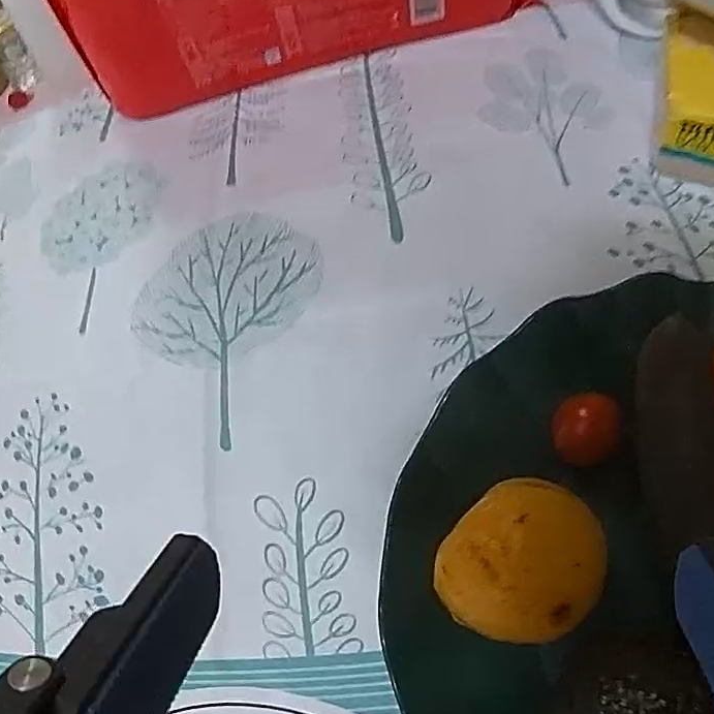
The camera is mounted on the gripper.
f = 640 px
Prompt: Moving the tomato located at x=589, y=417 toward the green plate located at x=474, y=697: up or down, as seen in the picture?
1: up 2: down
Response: 2

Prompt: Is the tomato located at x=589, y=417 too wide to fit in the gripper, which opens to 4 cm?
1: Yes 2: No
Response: 2

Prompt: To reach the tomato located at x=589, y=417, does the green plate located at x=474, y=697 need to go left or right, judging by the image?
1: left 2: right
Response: 2

